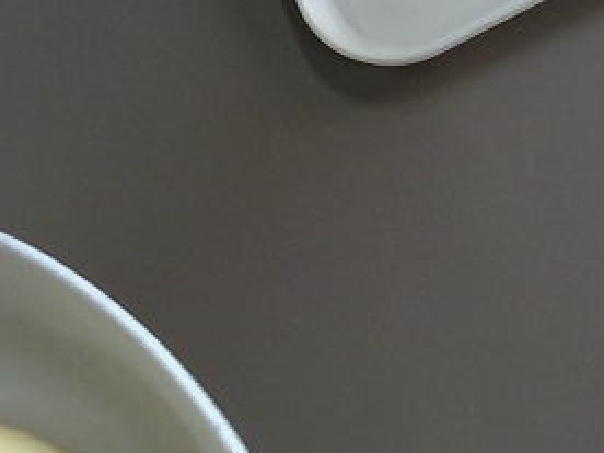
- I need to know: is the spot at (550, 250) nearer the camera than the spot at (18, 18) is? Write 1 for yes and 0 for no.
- 1
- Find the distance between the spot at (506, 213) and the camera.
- The camera is 0.322m from the spot at (506, 213).
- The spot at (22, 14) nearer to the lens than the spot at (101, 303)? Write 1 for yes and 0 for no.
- 0
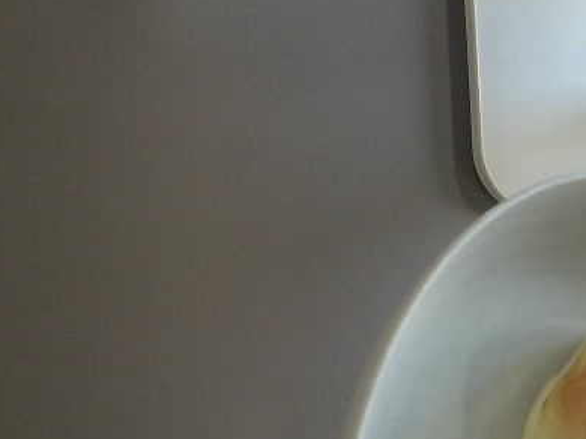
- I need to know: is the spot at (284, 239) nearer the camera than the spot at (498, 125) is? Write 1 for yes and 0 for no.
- 1
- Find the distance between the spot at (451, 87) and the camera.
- The camera is 0.427m from the spot at (451, 87).
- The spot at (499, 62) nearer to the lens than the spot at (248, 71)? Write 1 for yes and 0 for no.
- 0
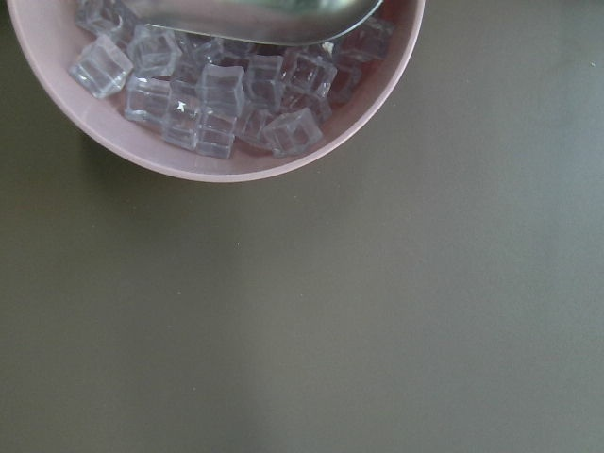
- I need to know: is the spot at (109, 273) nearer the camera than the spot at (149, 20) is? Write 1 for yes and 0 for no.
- 0
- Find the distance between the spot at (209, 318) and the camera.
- The camera is 0.311m from the spot at (209, 318).
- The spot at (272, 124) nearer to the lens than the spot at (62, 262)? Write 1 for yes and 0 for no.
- 1
